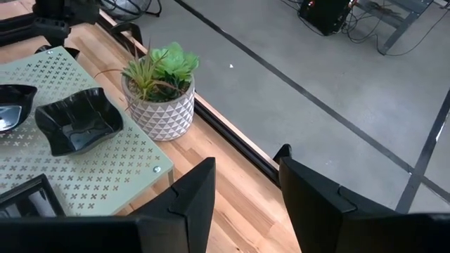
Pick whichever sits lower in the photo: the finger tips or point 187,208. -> point 187,208
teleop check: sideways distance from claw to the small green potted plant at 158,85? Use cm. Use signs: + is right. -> -12.9
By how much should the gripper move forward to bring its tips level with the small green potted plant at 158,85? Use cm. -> 28.3
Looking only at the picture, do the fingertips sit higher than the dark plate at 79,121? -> no
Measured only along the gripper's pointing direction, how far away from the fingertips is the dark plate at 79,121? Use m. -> 0.203
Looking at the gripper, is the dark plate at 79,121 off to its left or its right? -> left
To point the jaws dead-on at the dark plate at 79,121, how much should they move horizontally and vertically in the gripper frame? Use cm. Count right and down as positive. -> (-22.2, 5.0)
